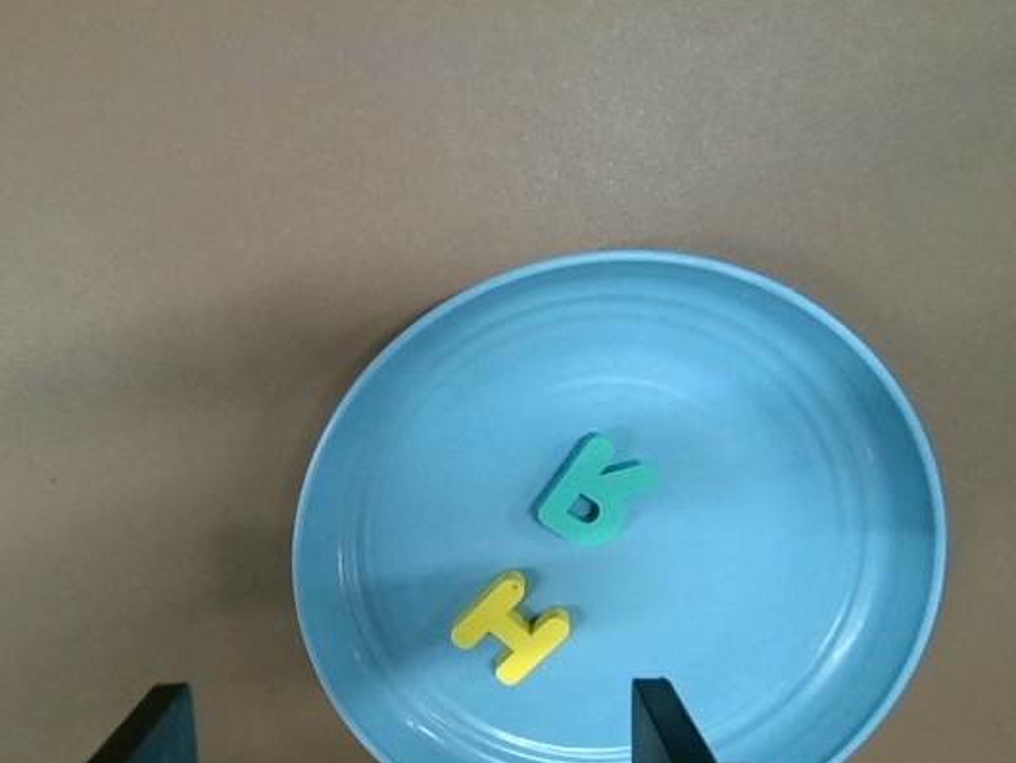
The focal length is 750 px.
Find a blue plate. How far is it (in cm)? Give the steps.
Position in the image: (769, 456)
Endpoints: (312, 659), (922, 431)
Apparent size = sqrt((922 - 312)^2 + (659 - 431)^2) = 651 px
Physical size: about 19.3 cm
Depth = focal length * physical size / apparent size = 750 * 19.3 / 651 = 22.2 cm
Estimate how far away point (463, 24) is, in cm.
21.2
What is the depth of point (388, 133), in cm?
22.0
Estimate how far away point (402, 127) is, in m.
0.220
